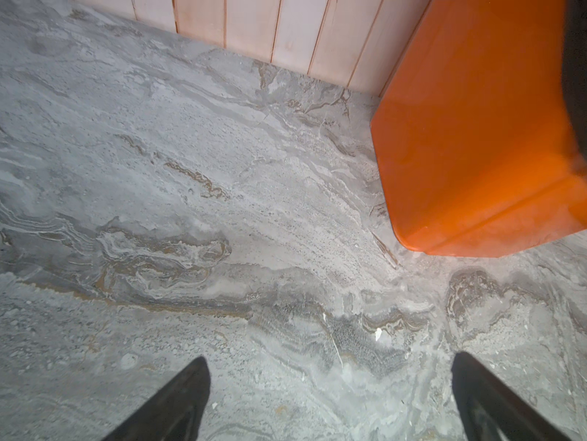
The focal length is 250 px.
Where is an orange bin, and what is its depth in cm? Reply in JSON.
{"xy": [490, 186], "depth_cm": 21.4}
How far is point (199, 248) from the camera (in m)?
0.234
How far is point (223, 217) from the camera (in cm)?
25.5
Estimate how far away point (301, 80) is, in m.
0.392
